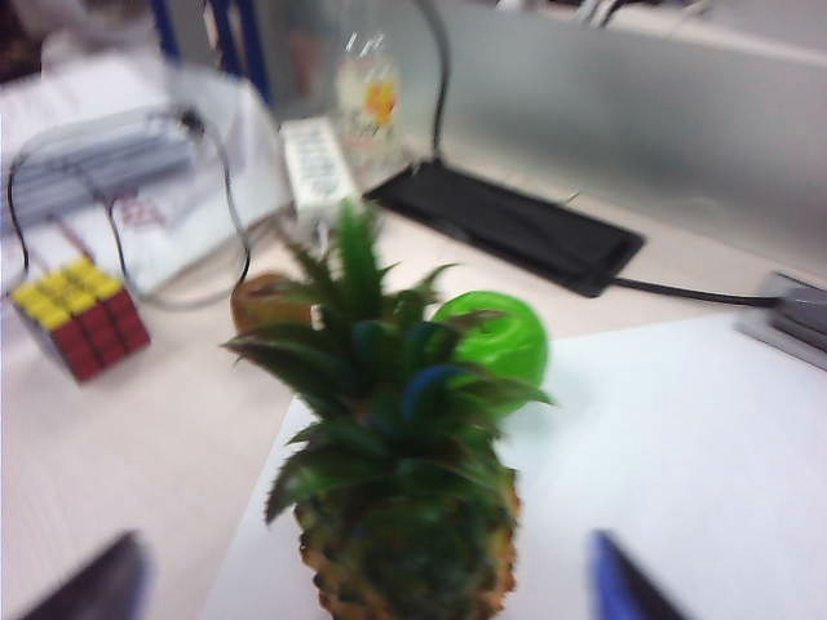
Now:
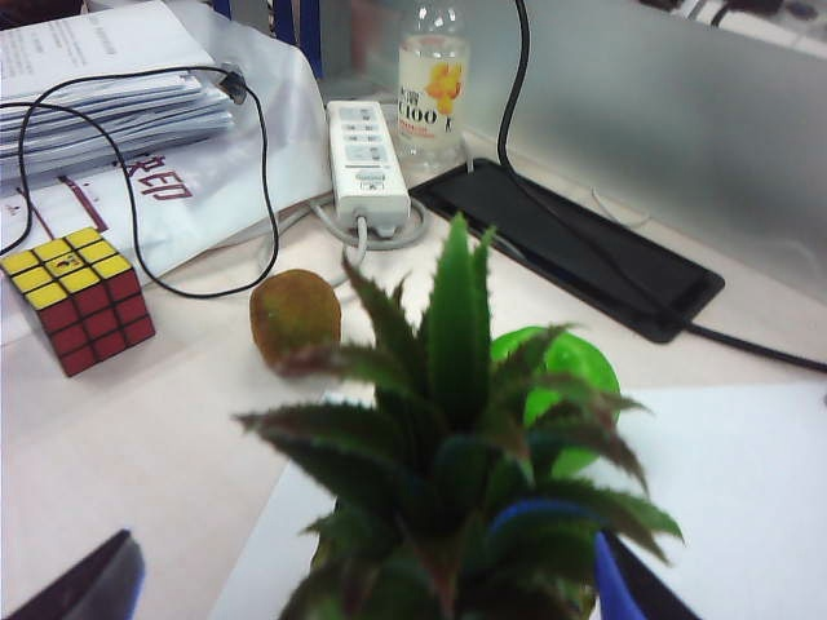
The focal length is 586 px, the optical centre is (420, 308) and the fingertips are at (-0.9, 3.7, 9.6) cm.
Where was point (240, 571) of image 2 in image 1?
[248, 520]
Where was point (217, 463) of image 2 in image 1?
[220, 437]
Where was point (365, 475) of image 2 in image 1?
[311, 371]
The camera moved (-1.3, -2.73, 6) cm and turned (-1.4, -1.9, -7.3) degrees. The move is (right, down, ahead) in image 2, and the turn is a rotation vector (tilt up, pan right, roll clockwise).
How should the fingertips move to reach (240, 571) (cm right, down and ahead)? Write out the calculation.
Match in image 1: (248, 520)
Lens distortion: small
With the camera's turn undone = (248, 520) rotated by (1.4, 1.9, 7.3) degrees = (246, 480)
Disparity in y = 480 - 571 = -91 px
Pixels from centre = 480 - 308 = 172 px
Depth = (focal length * move down - pixels from centre * move ahead) / disparity = (586 * (-2.73) - 172 * 6) / (-91) = (-1599.78 - 1032) / (-91) = -2631.78 / (-91) = 28.9 cm
Right of the camera = (x - centre x) * depth / focal length = (240 - 420) * 28.9 / 586 = -8.9 cm
Down from the camera = (y - centre y) * depth / focal length = (571 - 308) * 28.9 / 586 = 13.0 cm
Offset = (right, down, depth) - fingertips = (-8.9, 13.0, 28.9) - (-0.9, 3.7, 9.6) = (-8.0, 9.3, 19.3) cm
Is that point where the fingertips would close? no
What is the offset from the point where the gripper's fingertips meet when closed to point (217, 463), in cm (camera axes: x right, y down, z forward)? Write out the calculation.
Match in image 1: (220, 437)
Lens distortion: small
With the camera's turn undone = (220, 437) rotated by (1.4, 1.9, 7.3) degrees = (229, 396)
Disparity in y = 396 - 463 = -67 px
Pixels from centre = 396 - 308 = 88 px
Depth = (focal length * move down - pixels from centre * move ahead) / disparity = (586 * (-2.73) - 88 * 6) / (-67) = (-1599.78 - 528) / (-67) = -2127.78 / (-67) = 31.8 cm
Right of the camera = (x - centre x) * depth / focal length = (217 - 420) * 31.8 / 586 = -11.0 cm
Down from the camera = (y - centre y) * depth / focal length = (463 - 308) * 31.8 / 586 = 8.4 cm
Offset = (right, down, depth) - fingertips = (-11.0, 8.4, 31.8) - (-0.9, 3.7, 9.6) = (-10.1, 4.7, 22.2) cm
Is that point where the fingertips would close? no
